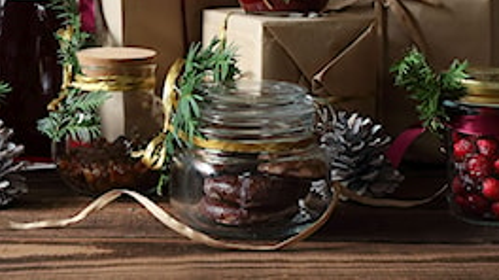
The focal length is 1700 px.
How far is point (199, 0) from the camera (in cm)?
143.6
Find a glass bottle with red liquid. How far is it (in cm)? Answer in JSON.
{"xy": [25, 14], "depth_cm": 143.3}
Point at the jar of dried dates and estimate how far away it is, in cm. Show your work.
Location: (252, 163)
Opposite edges: (220, 235), (290, 84)
Apparent size = sqrt((290 - 220)^2 + (235 - 84)^2) = 166 px
Real size: about 12.2 cm
Distance = focal length * real size / apparent size = 1700 * 12.2 / 166 = 124.9 cm
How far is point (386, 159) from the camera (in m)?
1.36
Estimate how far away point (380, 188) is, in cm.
134.0
